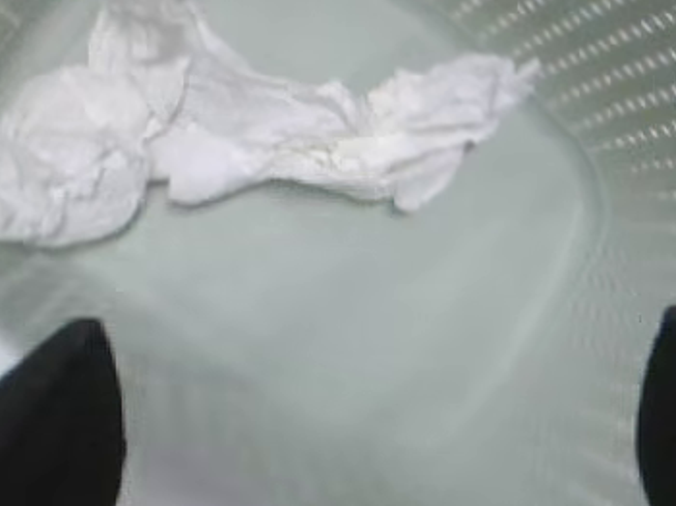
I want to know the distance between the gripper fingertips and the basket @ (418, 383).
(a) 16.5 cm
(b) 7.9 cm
(a)
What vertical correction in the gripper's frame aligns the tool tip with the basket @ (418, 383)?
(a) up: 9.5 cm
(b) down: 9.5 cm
(b)
